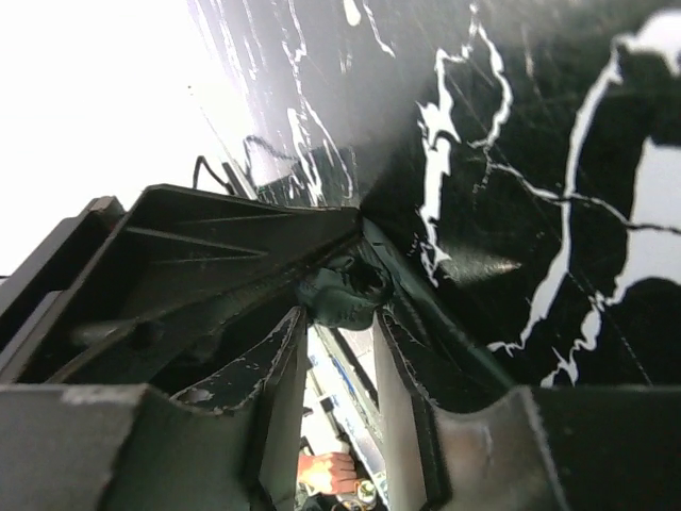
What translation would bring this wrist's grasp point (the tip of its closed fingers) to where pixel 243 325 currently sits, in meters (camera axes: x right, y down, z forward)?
(-0.035, 0.004, 0.003)

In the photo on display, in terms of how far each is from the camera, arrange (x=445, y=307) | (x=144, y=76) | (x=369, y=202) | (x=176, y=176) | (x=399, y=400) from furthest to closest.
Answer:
(x=176, y=176), (x=144, y=76), (x=369, y=202), (x=445, y=307), (x=399, y=400)

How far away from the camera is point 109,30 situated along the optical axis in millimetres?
589

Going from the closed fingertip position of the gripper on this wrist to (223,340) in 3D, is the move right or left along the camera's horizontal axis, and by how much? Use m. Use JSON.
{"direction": "left", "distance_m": 0.042}

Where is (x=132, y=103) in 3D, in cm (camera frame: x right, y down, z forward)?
(-34.4, -25.3, 66.8)

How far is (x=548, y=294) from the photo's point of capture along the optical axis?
0.08 metres

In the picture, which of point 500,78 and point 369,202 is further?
point 369,202

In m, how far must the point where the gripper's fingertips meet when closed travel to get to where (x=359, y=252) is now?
0.02

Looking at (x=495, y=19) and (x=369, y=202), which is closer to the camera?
(x=495, y=19)

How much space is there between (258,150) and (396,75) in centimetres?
22.9

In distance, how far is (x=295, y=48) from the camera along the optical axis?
14.0 centimetres

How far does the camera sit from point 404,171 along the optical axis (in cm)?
10.7

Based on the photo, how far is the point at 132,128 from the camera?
2.278 ft

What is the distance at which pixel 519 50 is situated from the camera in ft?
0.19

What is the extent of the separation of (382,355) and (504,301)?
37 millimetres

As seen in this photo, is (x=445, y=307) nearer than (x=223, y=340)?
Yes

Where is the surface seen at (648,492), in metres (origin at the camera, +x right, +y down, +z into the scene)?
(0.022, 0.016, 0.029)

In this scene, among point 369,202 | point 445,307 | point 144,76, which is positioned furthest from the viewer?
point 144,76

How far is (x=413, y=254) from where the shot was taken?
127 millimetres

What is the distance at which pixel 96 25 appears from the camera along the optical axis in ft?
1.90

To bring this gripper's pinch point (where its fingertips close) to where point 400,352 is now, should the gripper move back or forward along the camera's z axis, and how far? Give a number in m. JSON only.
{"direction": "back", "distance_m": 0.051}

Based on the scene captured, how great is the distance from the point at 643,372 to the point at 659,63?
0.147 feet

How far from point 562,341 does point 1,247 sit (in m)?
0.89

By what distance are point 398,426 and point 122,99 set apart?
739 millimetres

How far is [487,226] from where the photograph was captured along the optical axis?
8.4cm

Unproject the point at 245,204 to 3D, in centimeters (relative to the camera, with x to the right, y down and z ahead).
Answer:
(-3.7, -2.0, 15.4)

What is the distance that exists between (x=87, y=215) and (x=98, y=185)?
2.264ft
